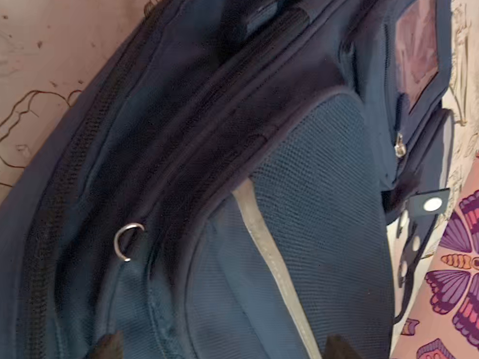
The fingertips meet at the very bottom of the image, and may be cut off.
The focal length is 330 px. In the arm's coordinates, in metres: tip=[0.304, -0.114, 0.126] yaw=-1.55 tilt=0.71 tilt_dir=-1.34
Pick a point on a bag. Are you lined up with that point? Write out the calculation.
Bag: at (187, 226)
Going straight down, the gripper lands at: (160, 294)
Offset right in the picture ≈ 0.013 m
Offset up in the picture ≈ 0.021 m
Picture right, in the arm's axes = (cos(yaw), sin(yaw)) = (cos(-1.55), sin(-1.55)) = (0.021, -1.000)
Picture up, in the arm's axes = (-sin(yaw), cos(yaw)) = (1.000, 0.021)
Move = offset right × picture right + offset up × picture up = 0.013 × (0.021, -1.000) + 0.021 × (1.000, 0.021) = (0.021, -0.013) m
New position = tip + move = (0.304, -0.114) + (0.021, -0.013) = (0.325, -0.127) m
Distance to move = √(0.021² + (-0.013)²) = 0.025 m
Lined up (within 0.02 m)? 0.025 ≥ 0.02, so no
